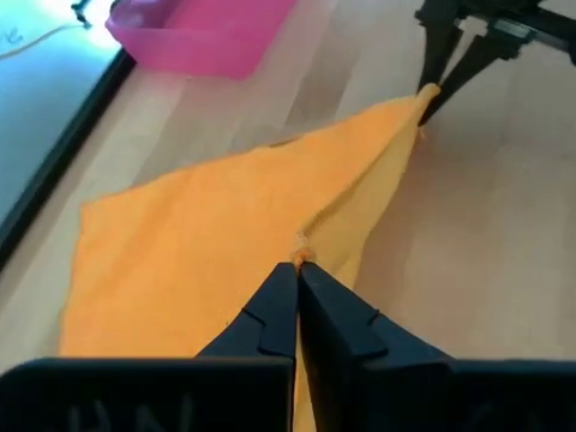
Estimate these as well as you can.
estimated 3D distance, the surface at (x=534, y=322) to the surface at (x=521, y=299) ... 1.6cm
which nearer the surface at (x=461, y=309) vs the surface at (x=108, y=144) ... the surface at (x=461, y=309)
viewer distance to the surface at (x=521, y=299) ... 26.7cm
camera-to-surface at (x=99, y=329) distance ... 31.2cm
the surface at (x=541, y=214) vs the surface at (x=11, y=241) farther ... the surface at (x=11, y=241)
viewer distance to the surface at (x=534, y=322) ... 25.8cm
